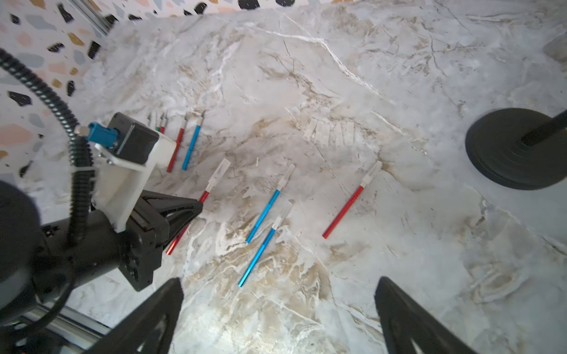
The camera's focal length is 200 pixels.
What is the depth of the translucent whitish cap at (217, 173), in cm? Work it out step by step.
Actual size ≈ 6.7 cm
Edge pixels: (206, 191), (227, 160)
Size in the image = √((227 - 206)² + (191 - 160)²) = 37 px
Depth = focal length · actual size / size in the image = 200 · 6.7 / 37 = 36.2 cm
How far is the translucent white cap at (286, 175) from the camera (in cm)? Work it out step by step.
Actual size ≈ 4.9 cm
Edge pixels: (278, 189), (294, 164)
Size in the image = √((294 - 278)² + (189 - 164)²) = 30 px
Depth = focal length · actual size / size in the image = 200 · 4.9 / 30 = 32.7 cm
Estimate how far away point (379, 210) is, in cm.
29.8
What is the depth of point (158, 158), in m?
0.187
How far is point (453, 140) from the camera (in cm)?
30.7
